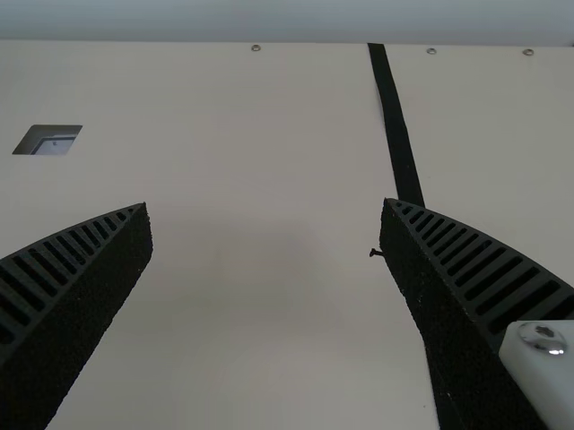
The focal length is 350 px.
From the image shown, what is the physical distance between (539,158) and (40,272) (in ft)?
1.490

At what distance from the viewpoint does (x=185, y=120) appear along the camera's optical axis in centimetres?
42.1

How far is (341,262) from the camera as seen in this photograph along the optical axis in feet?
0.994

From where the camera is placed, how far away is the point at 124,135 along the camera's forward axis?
15.97 inches

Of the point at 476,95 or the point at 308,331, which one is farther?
the point at 476,95

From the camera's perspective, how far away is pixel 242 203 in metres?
0.343

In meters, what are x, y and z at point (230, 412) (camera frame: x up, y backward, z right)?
(-0.133, -0.235, -0.038)

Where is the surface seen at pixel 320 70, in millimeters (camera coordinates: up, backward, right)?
(198, -482, 45)

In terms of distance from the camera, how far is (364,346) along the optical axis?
0.261 meters

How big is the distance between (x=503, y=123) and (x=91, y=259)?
46.4 centimetres

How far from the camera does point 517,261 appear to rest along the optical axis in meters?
0.080

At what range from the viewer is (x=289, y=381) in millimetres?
247

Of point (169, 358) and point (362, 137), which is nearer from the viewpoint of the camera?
point (169, 358)

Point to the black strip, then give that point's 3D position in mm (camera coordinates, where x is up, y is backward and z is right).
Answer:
(395,126), at (102, -408, 125)

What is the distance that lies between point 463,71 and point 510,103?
81mm

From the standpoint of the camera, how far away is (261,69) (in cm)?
48.5

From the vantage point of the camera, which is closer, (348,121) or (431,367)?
(431,367)

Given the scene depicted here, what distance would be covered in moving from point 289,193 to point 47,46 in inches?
18.67
